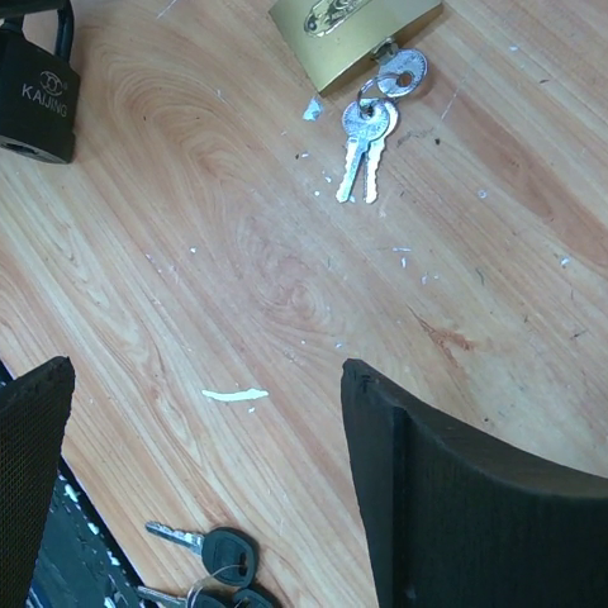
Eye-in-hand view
From the camera's view, which side of the black padlock at <27, 88> should you push, right or left, to slide it toward the brass padlock at <333, 31>? left
Suppose a sheet of paper hides the photo's right half. Would most of the black padlock at <27, 88> be hidden? no
Were the wrist camera rolled upside down about its lens axis, would the small key at <228, 551> show up to the right or left of the brass padlock at <333, 31>? right
If you scatter-plot the objects' pixel coordinates on matplotlib's default y-up axes without inverting them, which of the small key at <228, 551> or the brass padlock at <333, 31> is plotted higher? the small key
